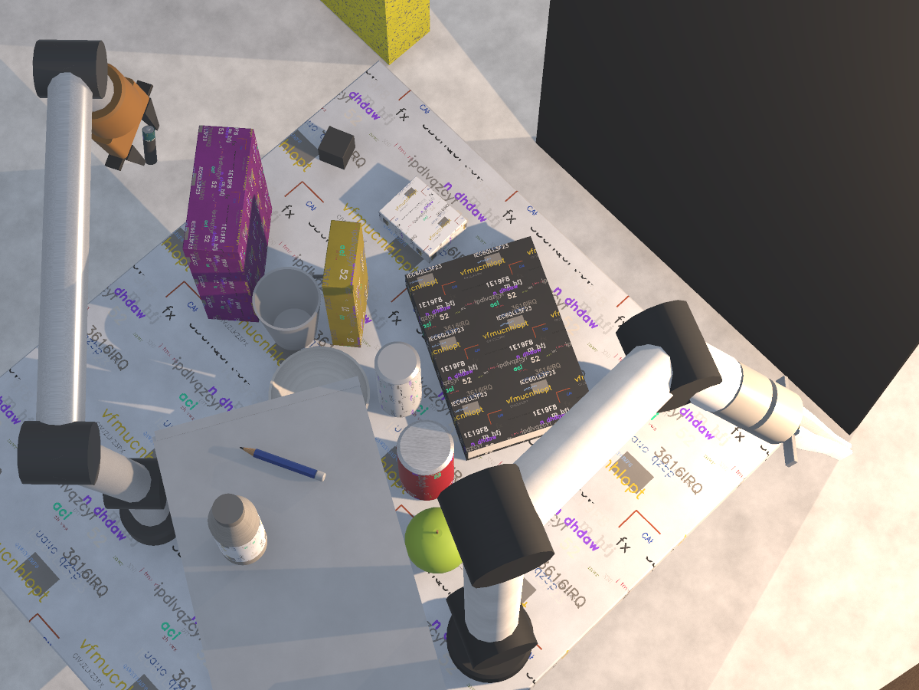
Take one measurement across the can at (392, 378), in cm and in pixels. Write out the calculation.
True size ≈ 5.1 cm
Edge pixels: (376, 380), (420, 377)
Size in the image = √((420 - 376)² + (380 - 377)²) = 44 px
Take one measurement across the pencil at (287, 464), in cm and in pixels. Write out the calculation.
True size ≈ 9.4 cm
Edge pixels: (239, 447), (324, 477)
Size in the image = √((324 - 239)² + (477 - 447)²) = 90 px
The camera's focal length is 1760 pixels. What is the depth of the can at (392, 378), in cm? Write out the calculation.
Depth = focal length · true size / size in the image = 1760 · 5.1 / 44 = 204.0 cm
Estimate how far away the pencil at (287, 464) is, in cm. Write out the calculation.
Depth = focal length · true size / size in the image = 1760 · 9.4 / 90 = 183.8 cm
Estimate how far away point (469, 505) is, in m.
1.499
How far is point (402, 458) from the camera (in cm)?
200.6
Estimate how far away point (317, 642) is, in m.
1.772
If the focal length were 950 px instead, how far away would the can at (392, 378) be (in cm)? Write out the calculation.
Depth = focal length · true size / size in the image = 950 · 5.1 / 44 = 110.1 cm
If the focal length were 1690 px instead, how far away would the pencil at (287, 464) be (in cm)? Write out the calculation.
Depth = focal length · true size / size in the image = 1690 · 9.4 / 90 = 176.5 cm
